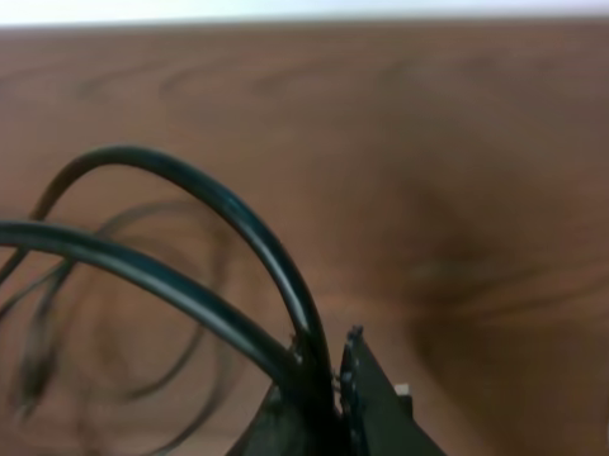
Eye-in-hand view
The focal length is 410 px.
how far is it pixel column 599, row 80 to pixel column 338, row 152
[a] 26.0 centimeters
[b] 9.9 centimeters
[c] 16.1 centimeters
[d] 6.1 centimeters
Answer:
a
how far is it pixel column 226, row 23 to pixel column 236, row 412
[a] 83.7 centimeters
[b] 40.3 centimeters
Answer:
b
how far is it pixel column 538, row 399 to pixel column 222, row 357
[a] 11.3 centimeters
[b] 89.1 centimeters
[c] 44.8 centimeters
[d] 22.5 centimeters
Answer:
d
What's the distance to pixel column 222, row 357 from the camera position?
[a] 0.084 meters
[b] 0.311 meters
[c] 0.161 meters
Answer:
b
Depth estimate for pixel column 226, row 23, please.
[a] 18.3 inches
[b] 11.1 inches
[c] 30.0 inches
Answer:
a
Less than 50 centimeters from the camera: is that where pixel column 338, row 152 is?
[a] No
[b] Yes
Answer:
b
